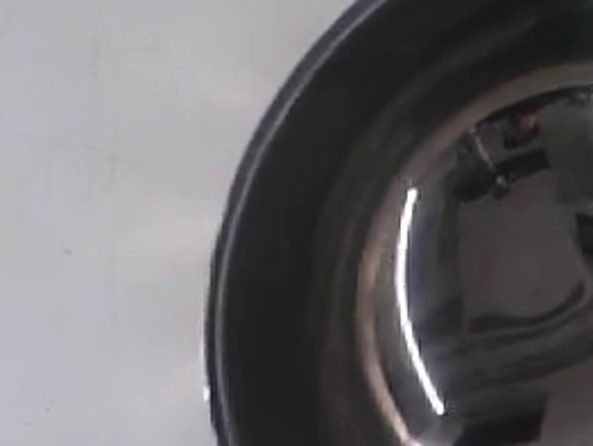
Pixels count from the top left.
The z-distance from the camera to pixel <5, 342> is 21.0 centimeters.
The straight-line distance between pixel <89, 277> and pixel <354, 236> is 6.6 centimeters.
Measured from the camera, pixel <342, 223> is 16.4 centimeters away.
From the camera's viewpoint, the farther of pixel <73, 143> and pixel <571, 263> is pixel <73, 143>.
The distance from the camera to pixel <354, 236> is 16.5 centimeters.
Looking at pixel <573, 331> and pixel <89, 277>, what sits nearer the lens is pixel <573, 331>.
